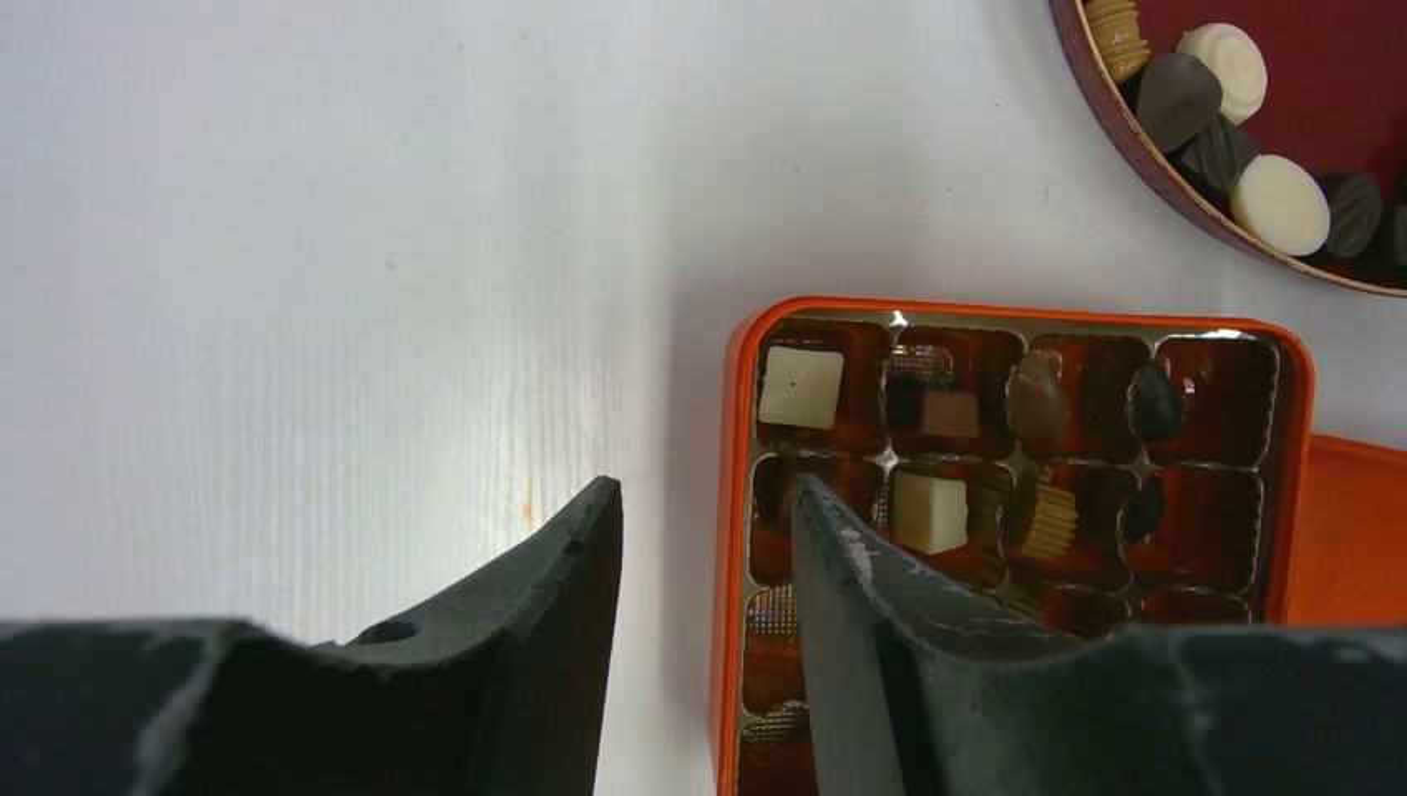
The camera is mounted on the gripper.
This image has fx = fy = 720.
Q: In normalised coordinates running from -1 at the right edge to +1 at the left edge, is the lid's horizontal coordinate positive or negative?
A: negative
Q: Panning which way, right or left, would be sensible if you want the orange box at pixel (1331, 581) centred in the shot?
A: right
